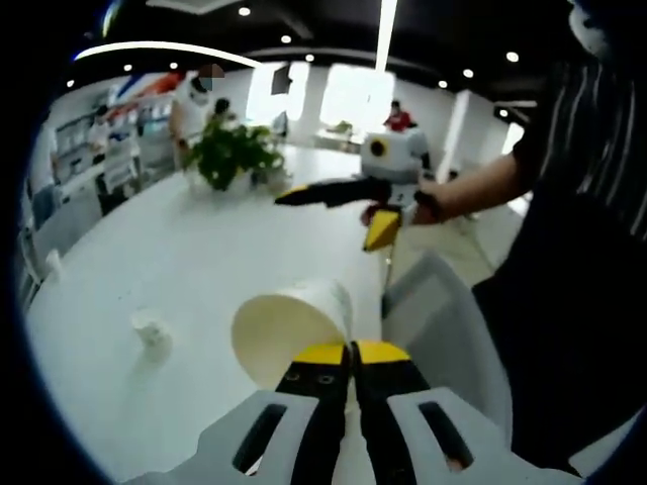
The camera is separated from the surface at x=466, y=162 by 239 cm.
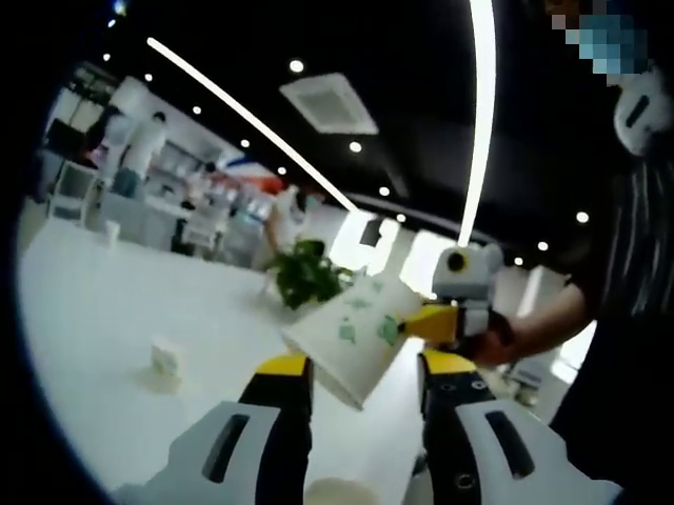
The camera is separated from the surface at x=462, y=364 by 9 cm.
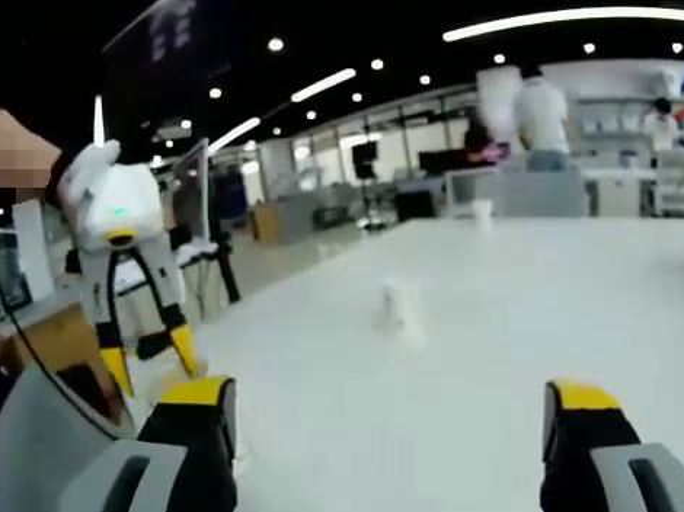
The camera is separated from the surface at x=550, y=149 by 184 cm.
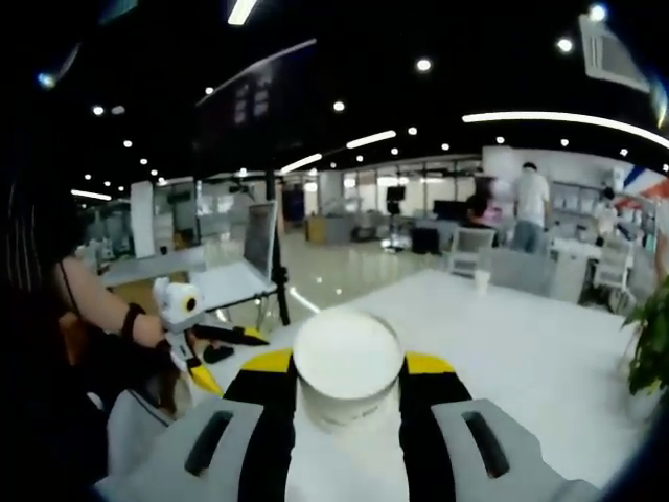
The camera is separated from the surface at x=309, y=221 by 514 cm.
